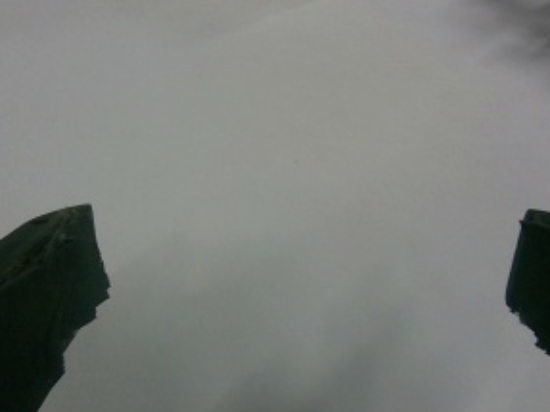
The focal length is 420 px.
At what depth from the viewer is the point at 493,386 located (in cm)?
15.6

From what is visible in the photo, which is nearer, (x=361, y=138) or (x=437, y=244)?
(x=437, y=244)

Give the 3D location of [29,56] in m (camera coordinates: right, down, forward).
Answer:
(-0.142, -0.087, 0.237)

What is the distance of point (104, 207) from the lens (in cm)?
17.9

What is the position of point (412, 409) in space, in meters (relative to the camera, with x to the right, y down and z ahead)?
(0.048, 0.071, 0.146)

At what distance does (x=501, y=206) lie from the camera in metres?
0.216

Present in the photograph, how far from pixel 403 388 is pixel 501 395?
0.037m

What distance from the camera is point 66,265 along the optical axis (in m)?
0.071

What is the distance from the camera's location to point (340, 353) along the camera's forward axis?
0.508 ft

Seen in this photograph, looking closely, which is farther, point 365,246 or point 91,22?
point 91,22

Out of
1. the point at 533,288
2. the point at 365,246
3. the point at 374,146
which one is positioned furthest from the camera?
the point at 374,146

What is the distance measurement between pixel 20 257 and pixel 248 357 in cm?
10.2

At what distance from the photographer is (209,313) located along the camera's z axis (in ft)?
0.515

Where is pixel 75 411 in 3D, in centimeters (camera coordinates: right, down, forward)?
(-6.4, 6.5, 13.0)

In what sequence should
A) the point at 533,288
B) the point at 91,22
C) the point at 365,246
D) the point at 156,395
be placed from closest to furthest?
1. the point at 533,288
2. the point at 156,395
3. the point at 365,246
4. the point at 91,22

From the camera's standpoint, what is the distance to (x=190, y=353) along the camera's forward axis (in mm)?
147

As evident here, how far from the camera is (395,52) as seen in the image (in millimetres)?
296

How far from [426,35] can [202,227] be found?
0.244 metres

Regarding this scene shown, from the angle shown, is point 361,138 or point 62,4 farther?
point 62,4

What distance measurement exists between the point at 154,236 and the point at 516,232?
6.77 inches

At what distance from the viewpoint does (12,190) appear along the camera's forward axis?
0.583ft

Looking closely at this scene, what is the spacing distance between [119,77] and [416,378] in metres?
0.213
